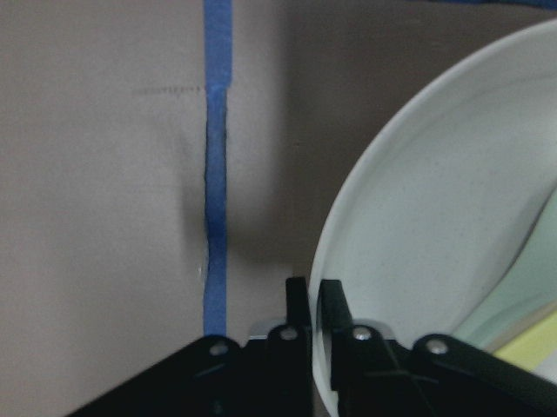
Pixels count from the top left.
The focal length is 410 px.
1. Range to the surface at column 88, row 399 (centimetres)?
Roughly 19.4 centimetres from the viewpoint.
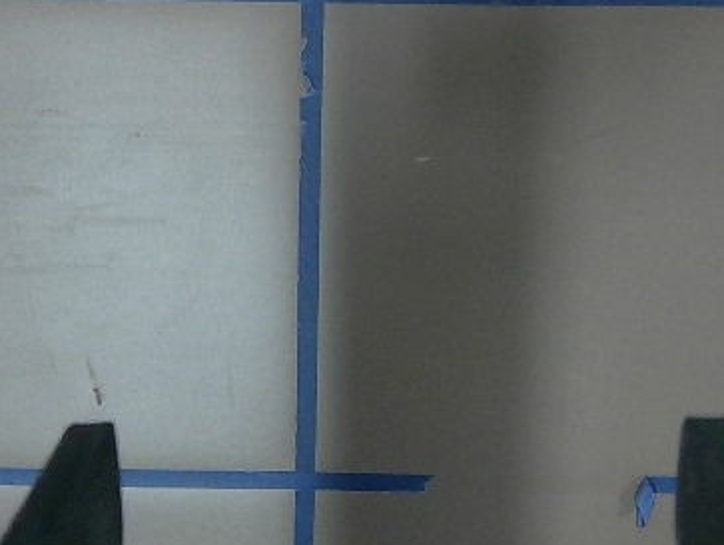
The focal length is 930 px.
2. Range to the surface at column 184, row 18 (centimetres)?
Roughly 39.8 centimetres from the viewpoint.
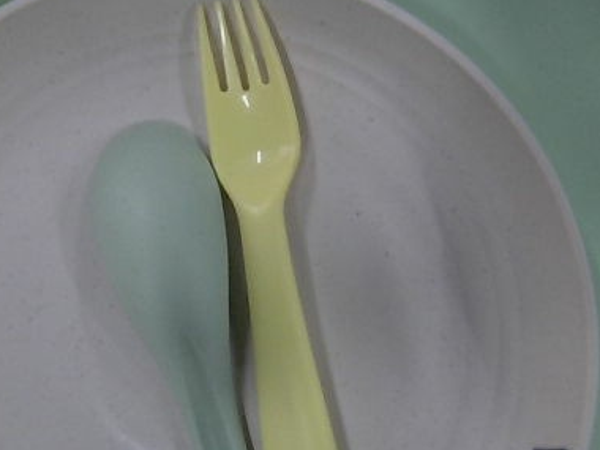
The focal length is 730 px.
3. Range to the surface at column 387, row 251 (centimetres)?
Roughly 21.4 centimetres from the viewpoint.
